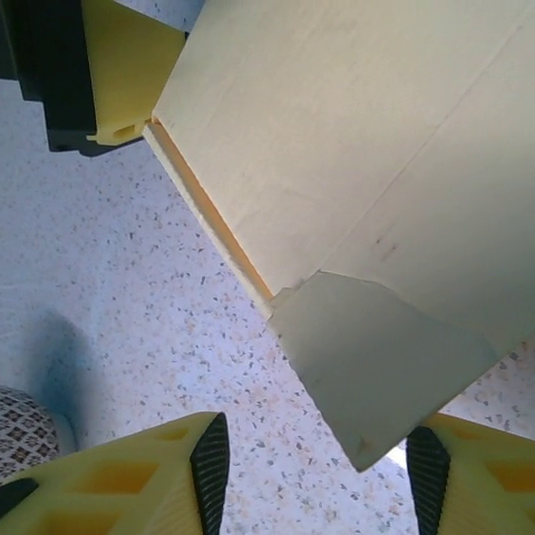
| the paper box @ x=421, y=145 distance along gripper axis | 2.1 cm |
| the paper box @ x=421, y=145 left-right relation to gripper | Right |
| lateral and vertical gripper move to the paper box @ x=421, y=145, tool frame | 2.1 cm right, then 5.6 cm up |
